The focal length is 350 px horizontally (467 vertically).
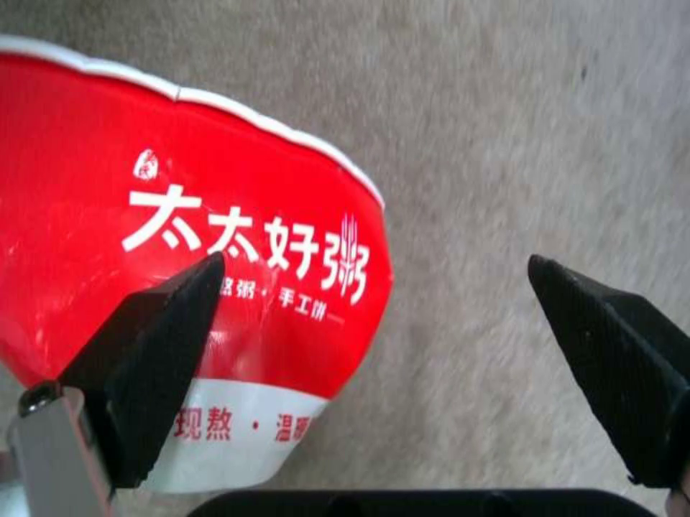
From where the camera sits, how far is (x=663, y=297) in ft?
0.89

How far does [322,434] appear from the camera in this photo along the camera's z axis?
7.52 inches

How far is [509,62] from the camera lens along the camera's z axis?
0.721 ft

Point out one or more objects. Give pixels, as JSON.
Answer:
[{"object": "red cup", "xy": [180, 236]}]

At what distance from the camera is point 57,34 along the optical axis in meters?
0.16
